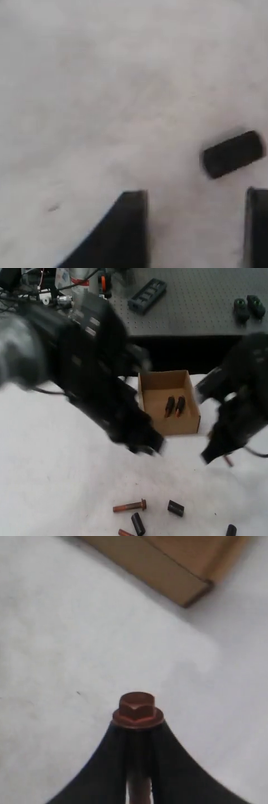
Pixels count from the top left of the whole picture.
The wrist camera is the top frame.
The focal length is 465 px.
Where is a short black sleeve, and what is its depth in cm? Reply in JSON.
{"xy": [232, 154], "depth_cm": 27.0}
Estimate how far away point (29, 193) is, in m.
0.250
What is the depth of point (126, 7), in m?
0.287
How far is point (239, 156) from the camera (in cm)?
27.0
